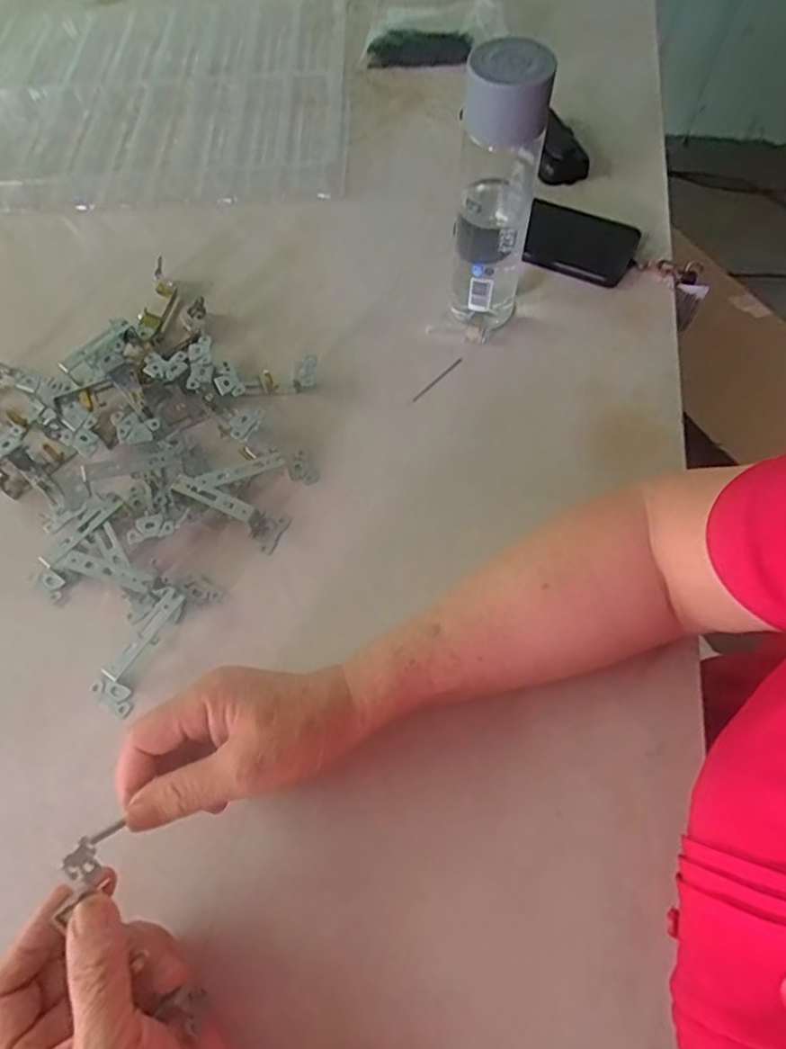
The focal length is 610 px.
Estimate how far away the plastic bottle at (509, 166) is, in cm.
45.1
